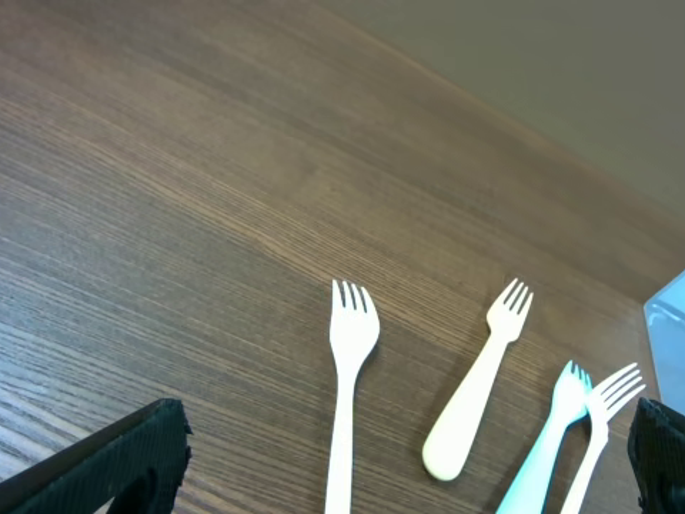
Query: Which side of the photo, bottom or top, should a crop start from so that the pale blue plastic fork at 525,484 disappears before the thin white fork at 617,390?
Result: bottom
Query: To tow the thin white fork at 617,390 further from the centre of the photo, which side of it should the rope be tied to, left or right?
Result: right
